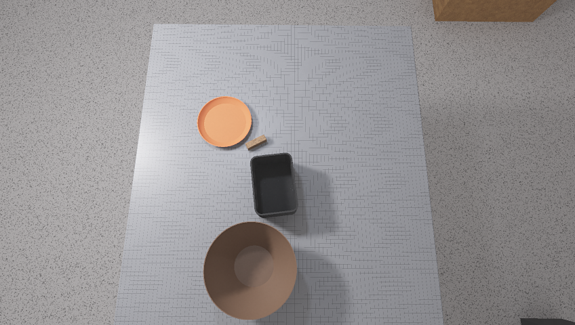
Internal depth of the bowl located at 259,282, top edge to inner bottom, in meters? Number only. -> 0.08
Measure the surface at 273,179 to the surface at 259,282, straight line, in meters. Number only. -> 0.23
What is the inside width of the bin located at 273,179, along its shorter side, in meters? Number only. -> 0.09
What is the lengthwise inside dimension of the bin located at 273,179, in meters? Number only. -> 0.12
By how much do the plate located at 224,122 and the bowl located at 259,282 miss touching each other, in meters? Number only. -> 0.20
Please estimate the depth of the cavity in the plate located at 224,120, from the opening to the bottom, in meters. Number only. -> 0.01
